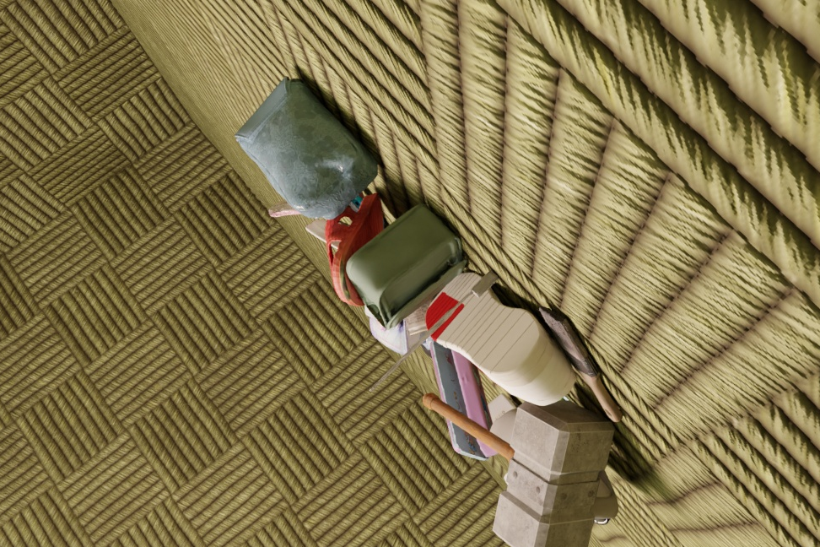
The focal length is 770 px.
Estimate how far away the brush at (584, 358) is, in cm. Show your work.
Edges: (547, 307), (621, 420)
Physical span parallel to the image plane ≈ 13.2 cm
Span in pixels = √((621 − 547)² + (420 − 307)²) = 135 px
Distance = focal length × physical span / span in pixels = 770 × 13.2 / 135 = 75.3 cm
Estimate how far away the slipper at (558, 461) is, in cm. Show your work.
Edges: (493, 430), (613, 429)
Physical span parallel to the image plane ≈ 15.7 cm
Span in pixels = √((613 − 493)² + (430 − 429)²) = 120 px
Distance = focal length × physical span / span in pixels = 770 × 15.7 / 120 = 100.7 cm
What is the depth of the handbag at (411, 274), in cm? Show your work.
Edges: (363, 302), (452, 231)
Physical span parallel to the image plane ≈ 13.0 cm
Span in pixels = √((452 − 363)² + (302 − 231)²) = 114 px
Distance = focal length × physical span / span in pixels = 770 × 13.0 / 114 = 87.8 cm
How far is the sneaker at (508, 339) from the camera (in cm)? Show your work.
Edges: (438, 295), (571, 390)
Physical span parallel to the image plane ≈ 18.1 cm
Span in pixels = √((571 − 438)² + (390 − 295)²) = 163 px
Distance = focal length × physical span / span in pixels = 770 × 18.1 / 163 = 85.5 cm
